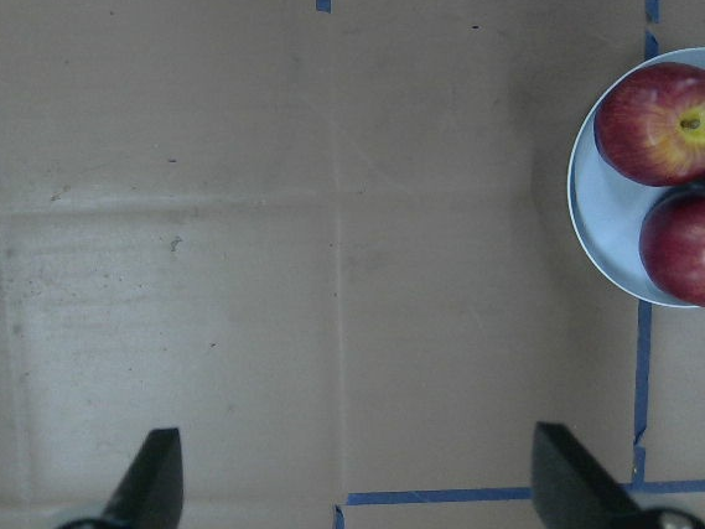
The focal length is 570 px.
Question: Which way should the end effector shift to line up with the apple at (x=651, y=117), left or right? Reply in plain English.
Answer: The apple at (x=651, y=117) is positioned to the gripper's right.

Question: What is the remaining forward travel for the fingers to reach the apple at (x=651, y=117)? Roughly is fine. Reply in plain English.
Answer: Measured along the approach axis, the fingertips are short of the apple at (x=651, y=117) by 0.20 m.

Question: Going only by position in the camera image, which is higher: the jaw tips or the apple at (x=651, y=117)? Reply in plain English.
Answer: In the camera image, the apple at (x=651, y=117) appears higher than the jaw tips.

